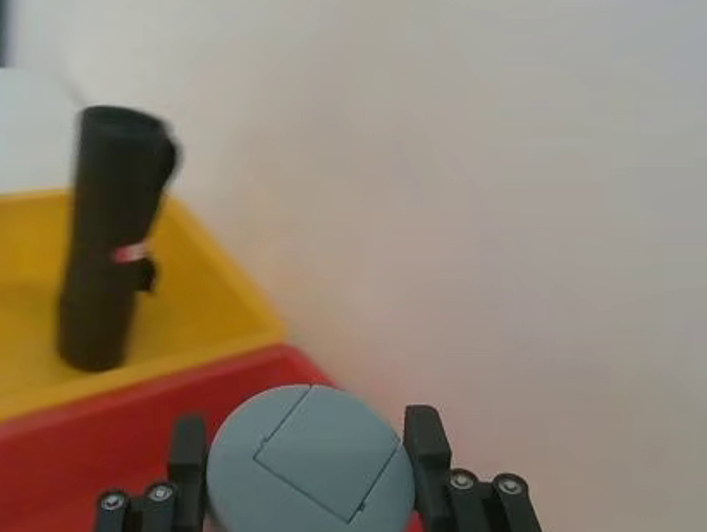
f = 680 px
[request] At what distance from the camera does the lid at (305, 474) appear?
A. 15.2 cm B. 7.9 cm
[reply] A
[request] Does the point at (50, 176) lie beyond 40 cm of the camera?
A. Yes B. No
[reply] A
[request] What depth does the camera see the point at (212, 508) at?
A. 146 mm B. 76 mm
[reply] A
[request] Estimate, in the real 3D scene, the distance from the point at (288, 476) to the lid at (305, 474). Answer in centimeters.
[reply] 0.4 cm
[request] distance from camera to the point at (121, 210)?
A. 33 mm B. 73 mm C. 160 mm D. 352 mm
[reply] D
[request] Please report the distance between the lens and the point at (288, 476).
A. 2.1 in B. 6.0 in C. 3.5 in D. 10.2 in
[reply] B
